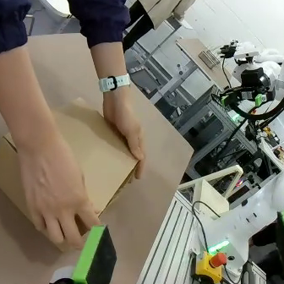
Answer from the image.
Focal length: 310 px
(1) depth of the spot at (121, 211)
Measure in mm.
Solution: 623 mm
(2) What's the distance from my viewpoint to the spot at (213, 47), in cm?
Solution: 393.2 cm
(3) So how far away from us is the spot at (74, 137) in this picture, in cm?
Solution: 52.4 cm
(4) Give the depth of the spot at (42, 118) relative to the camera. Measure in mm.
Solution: 373 mm
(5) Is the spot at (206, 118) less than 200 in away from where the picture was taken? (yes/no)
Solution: yes
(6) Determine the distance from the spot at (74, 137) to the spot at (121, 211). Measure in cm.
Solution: 19.4 cm
